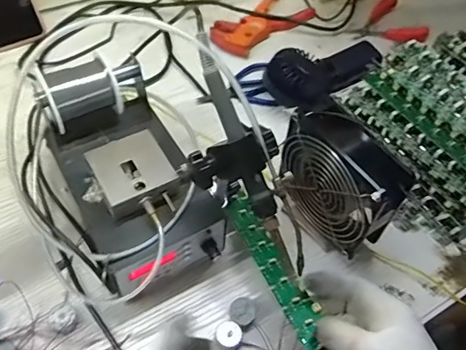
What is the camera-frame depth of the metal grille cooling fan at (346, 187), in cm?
44.0
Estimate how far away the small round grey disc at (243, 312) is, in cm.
42.1
